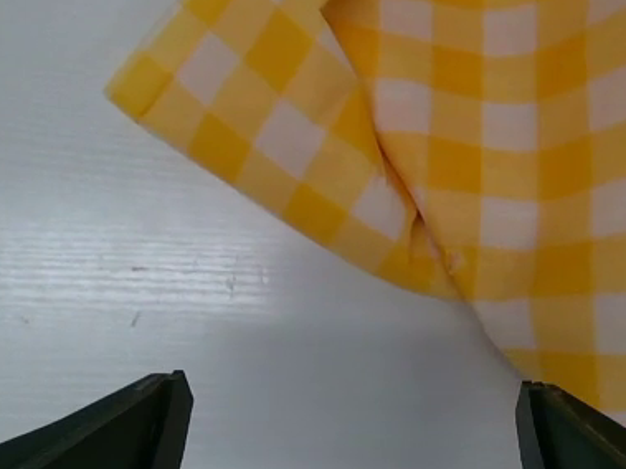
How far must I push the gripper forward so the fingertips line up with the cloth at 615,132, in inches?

6.0 in

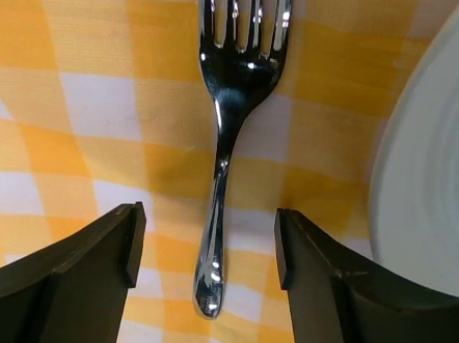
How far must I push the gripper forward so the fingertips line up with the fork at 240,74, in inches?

0.6 in

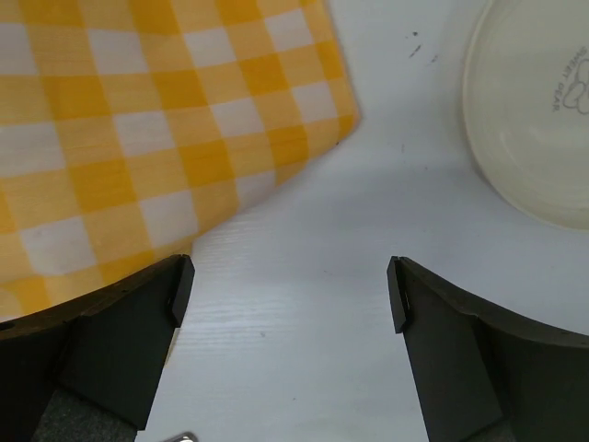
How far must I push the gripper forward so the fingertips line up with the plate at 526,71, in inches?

6.2 in

